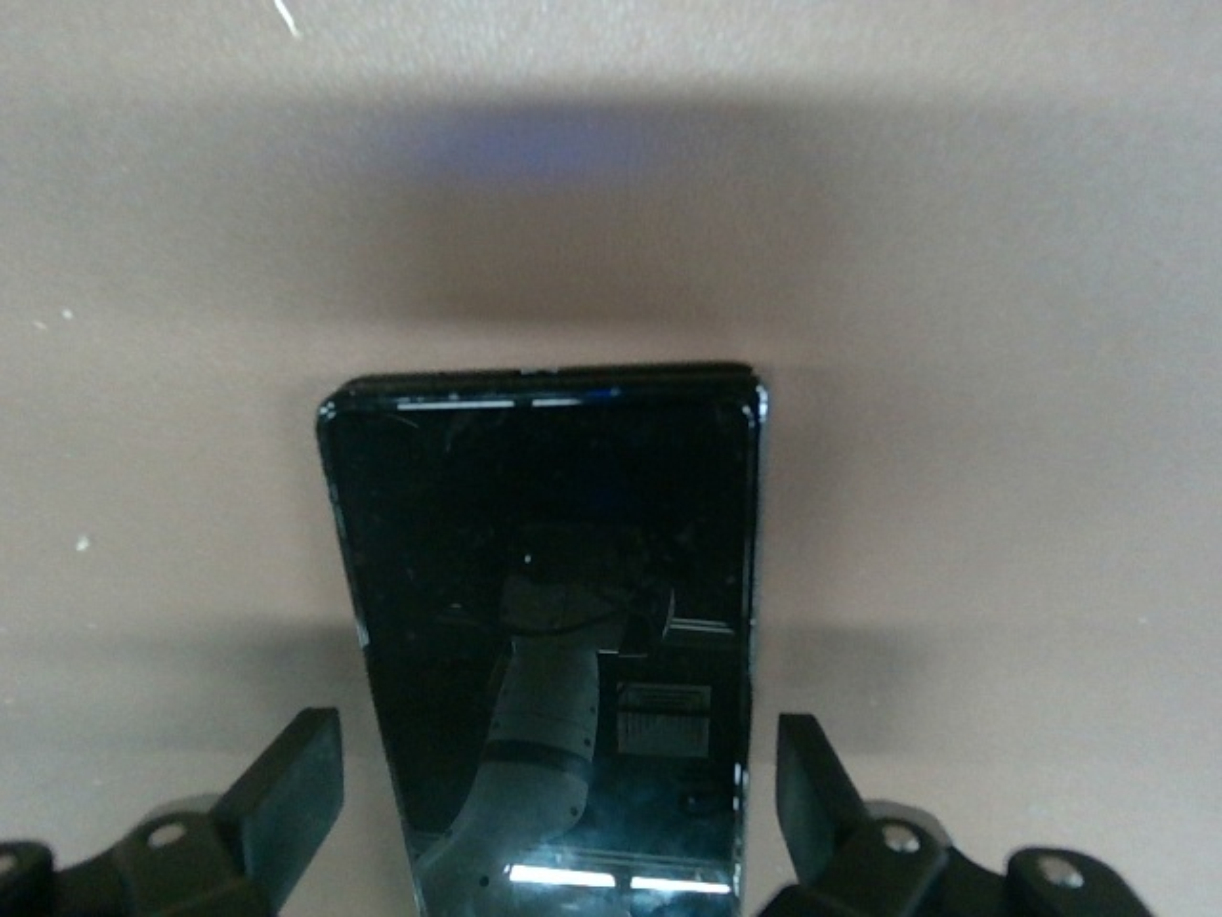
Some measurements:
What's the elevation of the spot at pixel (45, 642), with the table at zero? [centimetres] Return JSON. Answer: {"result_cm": 0.0}
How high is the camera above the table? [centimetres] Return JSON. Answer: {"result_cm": 11.6}
